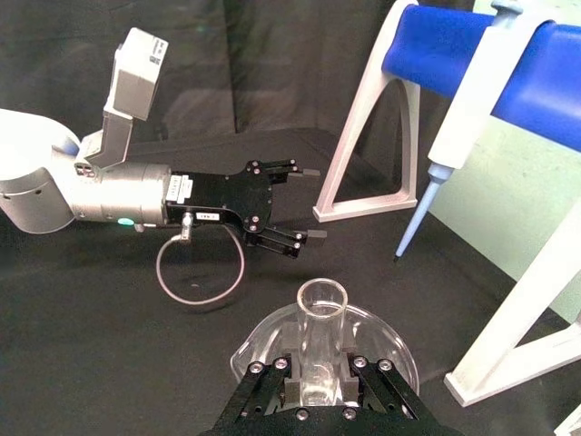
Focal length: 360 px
What's the distance to pixel (503, 226) from the camera position? A rough figure will do.

30 inches

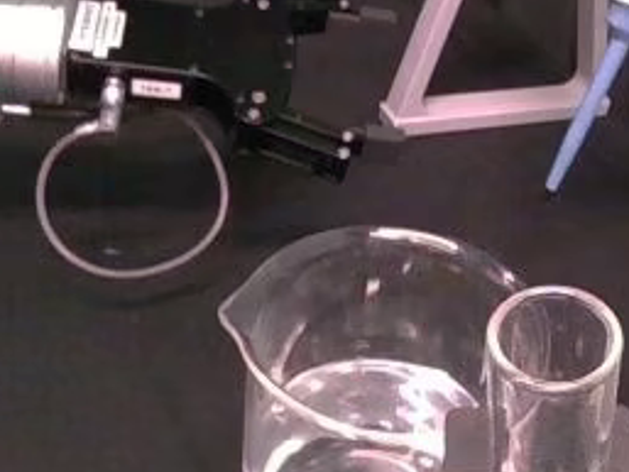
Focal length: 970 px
What's the distance to pixel (620, 294) from the camera position? A rough figure will do.

20 inches

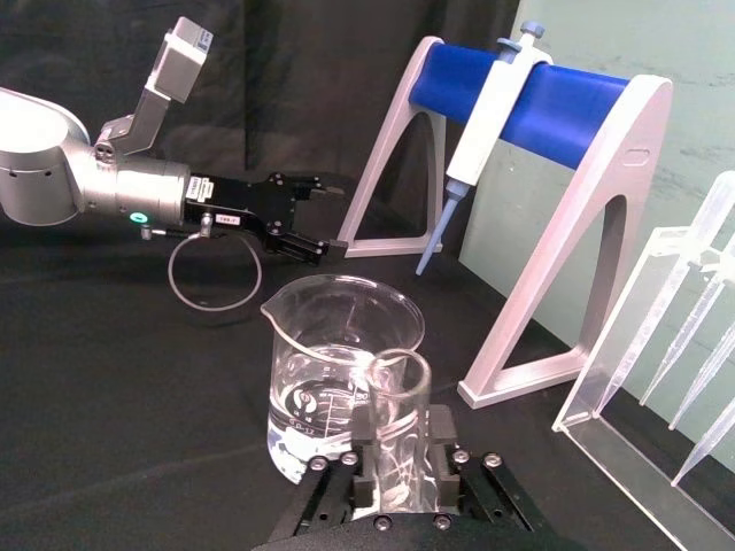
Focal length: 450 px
What's the distance to pixel (165, 108) from the camera position? A rough figure will do.

13 inches

